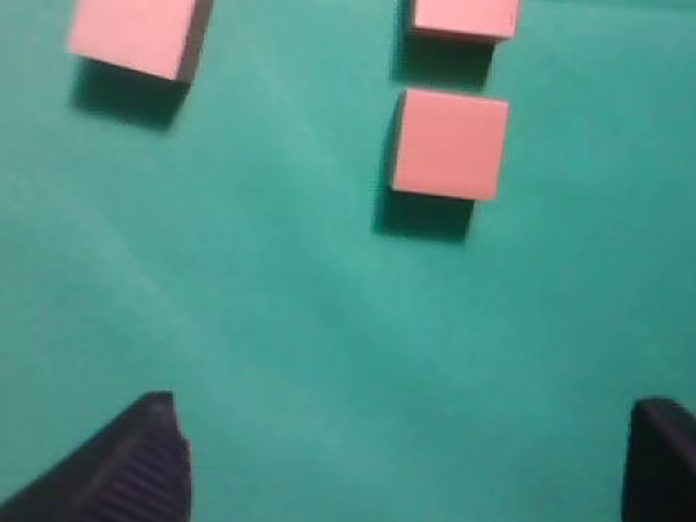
Judging by eye, pixel <686, 113> is 10.5 inches from the camera.
The distance between the camera and pixel <34, 140> comes out to 10.3 inches.
The additional distance from the camera to pixel <263, 275>, beyond pixel <113, 32>, is 1.7 inches.
The camera sees pixel <321, 93> at a depth of 10.2 inches.
The estimated depth of pixel <349, 127> from the camera is 10.3 inches.
Pixel <479, 42> lies at roughly 9.9 inches from the camera.
Measured in 3D, the distance from pixel <113, 32> to pixel <263, 275> is 3.5 inches.
Pixel <349, 127> and pixel <34, 140> are 3.9 inches apart.
